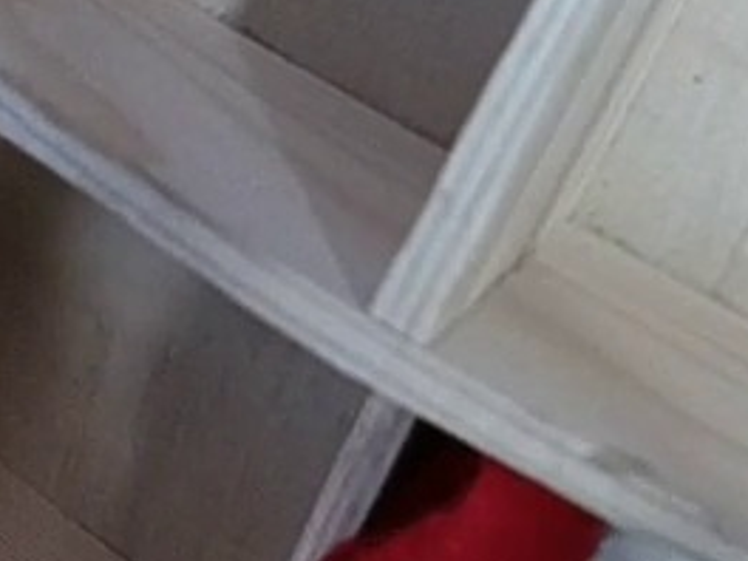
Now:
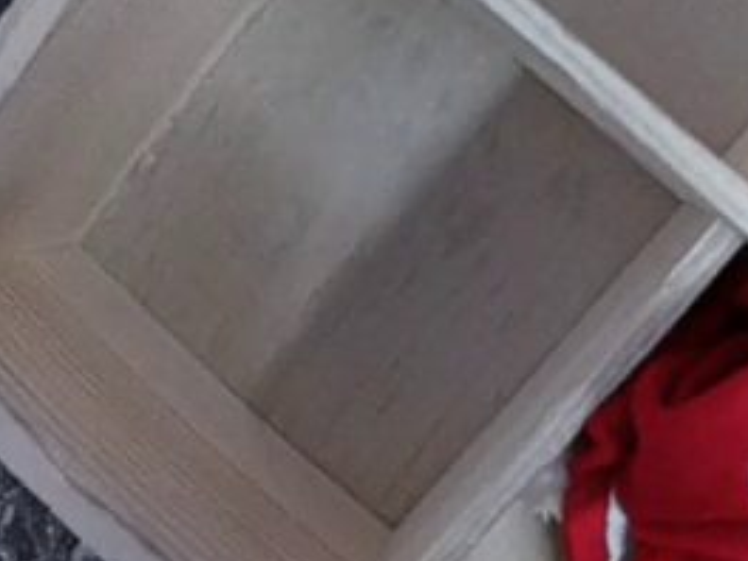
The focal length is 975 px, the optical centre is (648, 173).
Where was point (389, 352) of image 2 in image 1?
[228, 475]
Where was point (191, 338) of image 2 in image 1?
[42, 482]
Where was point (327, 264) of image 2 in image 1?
[139, 383]
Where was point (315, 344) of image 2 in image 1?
[154, 474]
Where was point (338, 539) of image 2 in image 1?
out of view
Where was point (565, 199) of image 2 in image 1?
hidden
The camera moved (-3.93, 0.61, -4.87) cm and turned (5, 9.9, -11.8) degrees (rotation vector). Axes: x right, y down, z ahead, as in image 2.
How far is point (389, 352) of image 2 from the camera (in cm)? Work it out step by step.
Same point in image 1: (228, 475)
Lens distortion: too large to triangulate
Depth by eye: about 14.7 cm
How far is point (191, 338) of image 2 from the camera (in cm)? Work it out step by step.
Same point in image 1: (42, 482)
Lens distortion: too large to triangulate
Depth by eye: about 14.4 cm
